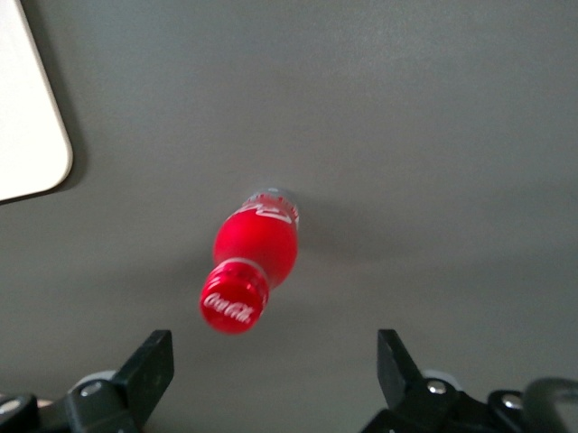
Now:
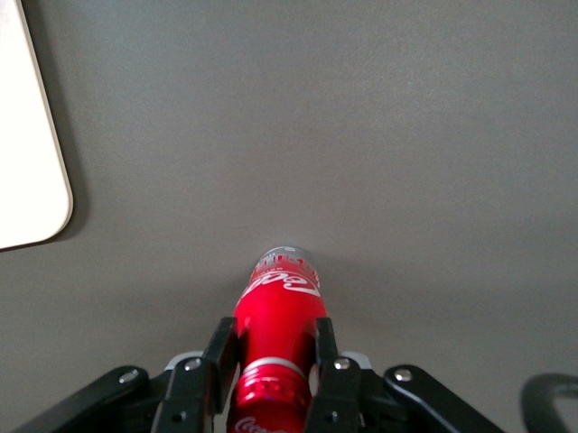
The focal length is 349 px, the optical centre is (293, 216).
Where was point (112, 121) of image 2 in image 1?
[103, 75]
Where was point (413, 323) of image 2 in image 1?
[386, 254]
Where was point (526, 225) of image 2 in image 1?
[486, 163]
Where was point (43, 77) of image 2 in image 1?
[33, 33]
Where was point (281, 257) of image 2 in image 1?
[263, 195]
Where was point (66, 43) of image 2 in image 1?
out of view
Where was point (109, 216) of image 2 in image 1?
[107, 166]
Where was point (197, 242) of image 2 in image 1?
[189, 187]
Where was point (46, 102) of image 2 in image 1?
[38, 58]
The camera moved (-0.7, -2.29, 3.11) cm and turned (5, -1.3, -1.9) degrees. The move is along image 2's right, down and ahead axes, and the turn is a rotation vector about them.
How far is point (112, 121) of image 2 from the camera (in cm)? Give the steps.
Same point in image 1: (103, 75)
Lens distortion: small
Without the rotation = (103, 75) rotated by (-5, 1.3, 1.9) degrees = (123, 105)
Shift in y = 105 - 121 = -16 px
Pixels from centre = 105 - 216 = -111 px
Depth = (focal length * move down - pixels from centre * move ahead) / shift = (349 * (-2.29) - (-111) * 3.11) / (-16) = (-799.21 - (-345.21)) / (-16) = -454 / (-16) = 28.4 cm
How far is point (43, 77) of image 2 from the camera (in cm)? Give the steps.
Same point in image 1: (33, 33)
Lens distortion: small
Without the rotation = (33, 33) rotated by (-5, 1.3, 1.9) degrees = (61, 65)
Shift in x = 61 - 43 = 18 px
Pixels from centre = 61 - 293 = -232 px
Depth = (focal length * move right - pixels from centre * move ahead) / shift = (349 * (-0.7) - (-232) * 3.11) / 18 = (-244.3 - (-721.52)) / 18 = 477.22 / 18 = 26.5 cm
